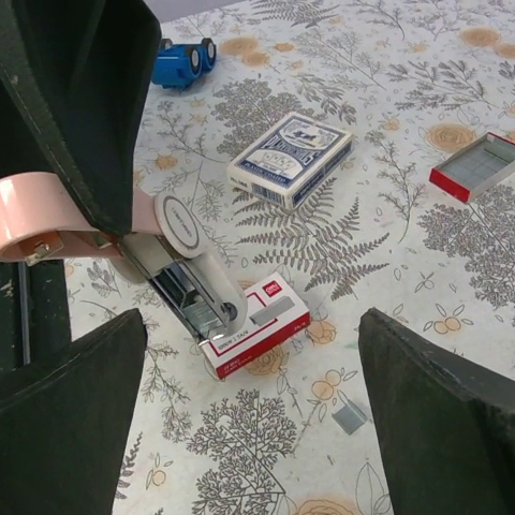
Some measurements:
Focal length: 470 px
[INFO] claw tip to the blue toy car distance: 0.375 meters
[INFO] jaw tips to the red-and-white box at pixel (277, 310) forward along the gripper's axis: 0.080 meters
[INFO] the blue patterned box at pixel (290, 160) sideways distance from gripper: right by 0.031 meters
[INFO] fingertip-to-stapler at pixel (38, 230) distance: 0.069 meters
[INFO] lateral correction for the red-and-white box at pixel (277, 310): right by 0.016 meters
